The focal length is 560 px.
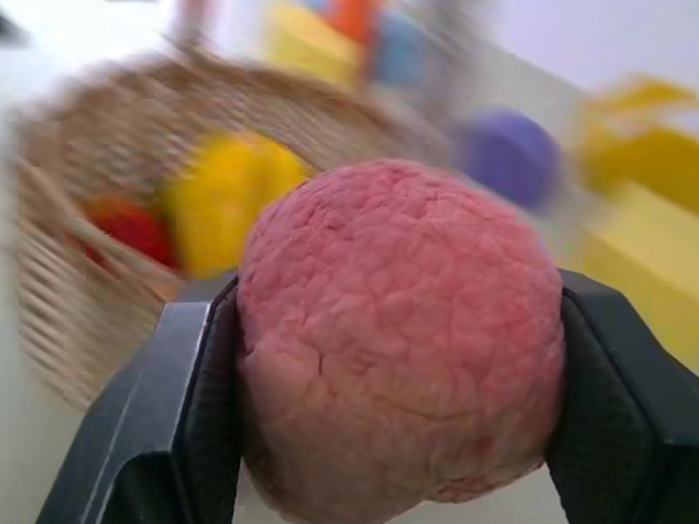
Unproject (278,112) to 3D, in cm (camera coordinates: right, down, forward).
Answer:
(-4.0, -8.6, 31.8)

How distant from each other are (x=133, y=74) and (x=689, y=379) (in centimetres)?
27.4

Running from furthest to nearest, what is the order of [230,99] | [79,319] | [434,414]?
[230,99], [79,319], [434,414]

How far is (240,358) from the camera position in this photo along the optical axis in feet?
0.26

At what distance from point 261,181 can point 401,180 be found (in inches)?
7.79

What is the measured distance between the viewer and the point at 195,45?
0.28 m

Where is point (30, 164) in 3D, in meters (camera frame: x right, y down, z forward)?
(-0.116, -0.035, 0.197)

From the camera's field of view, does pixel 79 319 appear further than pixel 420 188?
Yes

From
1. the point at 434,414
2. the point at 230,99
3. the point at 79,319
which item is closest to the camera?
the point at 434,414

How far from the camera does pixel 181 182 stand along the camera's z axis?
0.907 feet

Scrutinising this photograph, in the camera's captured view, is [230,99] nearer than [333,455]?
No

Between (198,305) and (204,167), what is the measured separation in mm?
211

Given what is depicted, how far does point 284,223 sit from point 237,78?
24.1 cm

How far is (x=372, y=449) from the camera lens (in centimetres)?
7.0

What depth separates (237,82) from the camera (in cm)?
30.3

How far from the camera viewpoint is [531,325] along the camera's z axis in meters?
0.07

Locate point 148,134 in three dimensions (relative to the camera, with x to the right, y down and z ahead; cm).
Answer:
(-10.6, -6.7, 29.1)

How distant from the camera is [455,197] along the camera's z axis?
0.275 feet

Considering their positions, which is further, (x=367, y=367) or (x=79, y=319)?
(x=79, y=319)

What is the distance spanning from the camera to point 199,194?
10.55 inches

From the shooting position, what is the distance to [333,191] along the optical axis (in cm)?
8.6

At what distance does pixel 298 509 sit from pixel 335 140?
0.876ft
